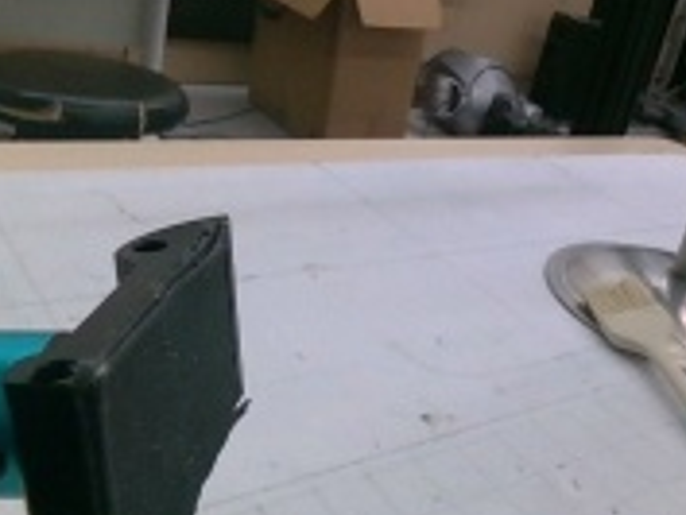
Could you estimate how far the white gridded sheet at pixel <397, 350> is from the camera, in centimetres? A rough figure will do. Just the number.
36

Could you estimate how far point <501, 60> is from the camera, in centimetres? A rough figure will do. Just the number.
333

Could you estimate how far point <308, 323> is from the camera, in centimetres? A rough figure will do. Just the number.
37

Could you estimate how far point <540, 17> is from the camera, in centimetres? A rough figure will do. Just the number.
336

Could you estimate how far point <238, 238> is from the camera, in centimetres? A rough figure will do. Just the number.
43

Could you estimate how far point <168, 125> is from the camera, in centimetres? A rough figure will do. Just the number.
129

